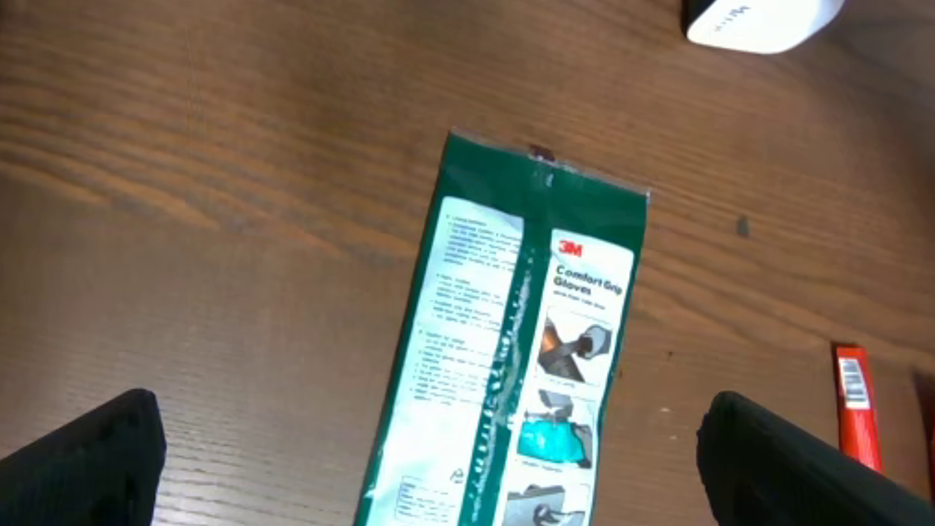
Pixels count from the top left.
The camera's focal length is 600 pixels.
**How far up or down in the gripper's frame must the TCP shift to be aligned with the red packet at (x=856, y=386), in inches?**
It's 8.5 in down.

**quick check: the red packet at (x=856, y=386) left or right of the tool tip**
Right, I think.

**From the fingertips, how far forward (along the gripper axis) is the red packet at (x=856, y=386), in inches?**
Still 9.6 in.

